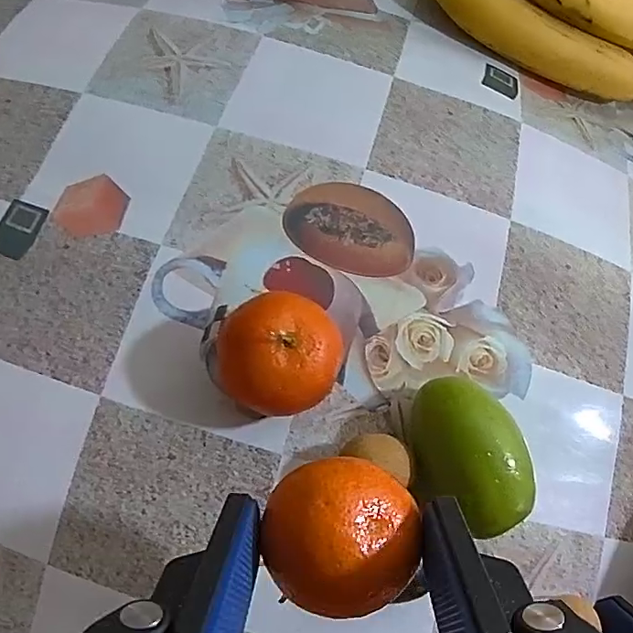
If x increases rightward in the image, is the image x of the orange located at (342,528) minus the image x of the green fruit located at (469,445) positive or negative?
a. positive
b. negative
b
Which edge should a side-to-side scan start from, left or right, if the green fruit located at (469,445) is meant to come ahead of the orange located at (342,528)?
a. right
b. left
a
